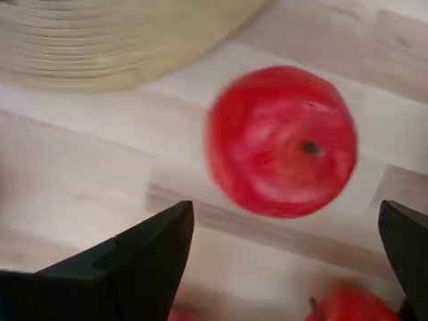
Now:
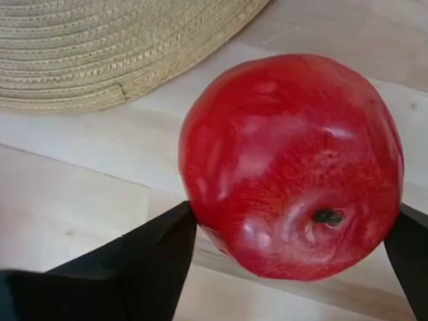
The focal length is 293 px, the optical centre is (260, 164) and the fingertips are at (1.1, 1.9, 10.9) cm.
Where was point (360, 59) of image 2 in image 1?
[323, 58]
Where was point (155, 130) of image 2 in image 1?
[164, 110]
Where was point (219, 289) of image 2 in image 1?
[207, 244]
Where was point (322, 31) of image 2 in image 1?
[296, 36]
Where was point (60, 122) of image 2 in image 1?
[80, 99]
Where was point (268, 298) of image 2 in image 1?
[247, 251]
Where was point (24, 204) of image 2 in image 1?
[38, 170]
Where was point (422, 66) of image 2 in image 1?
[365, 65]
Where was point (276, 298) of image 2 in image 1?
[253, 250]
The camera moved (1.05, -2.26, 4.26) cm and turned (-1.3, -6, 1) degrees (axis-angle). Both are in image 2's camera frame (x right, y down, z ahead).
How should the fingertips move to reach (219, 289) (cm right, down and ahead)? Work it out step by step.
Match in image 1: (207, 244)
Lens distortion: small
Without the rotation = (207, 244) rotated by (1.3, 6, -1) degrees = (240, 237)
Disparity in y = 237 - 289 = -52 px
Pixels from centre = 237 - 164 = 73 px
Depth = (focal length * move down - pixels from centre * move ahead) / disparity = (293 * (-2.26) - 73 * 4.26) / (-52) = (-662.18 - 310.98) / (-52) = -973.16 / (-52) = 18.7 cm
Right of the camera = (x - centre x) * depth / focal length = (219 - 260) * 18.7 / 293 = -2.6 cm
Down from the camera = (y - centre y) * depth / focal length = (289 - 164) * 18.7 / 293 = 8.0 cm
Offset = (right, down, depth) - fingertips = (-2.6, 8.0, 18.7) - (1.1, 1.9, 10.9) = (-3.7, 6.1, 7.8) cm
If I closed now, would that point be between the fingertips? no
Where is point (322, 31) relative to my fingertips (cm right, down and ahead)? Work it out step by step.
Match in image 1: (296, 36)
Lens distortion: small
Without the rotation = (296, 36) rotated by (1.3, 6, -1) degrees = (326, 25)
Disparity in y = 25 - 31 = -6 px, too small to triangulate
Depth ~ 13.1 cm
Right of the camera = (x - centre x) * depth / focal length = (322 - 260) * 13.1 / 293 = 2.8 cm
Down from the camera = (y - centre y) * depth / focal length = (31 - 164) * 13.1 / 293 = -5.9 cm
Offset = (right, down, depth) - fingertips = (2.8, -5.9, 13.1) - (1.1, 1.9, 10.9) = (1.7, -7.8, 2.2) cm
If I closed now, would that point be between the fingertips? no
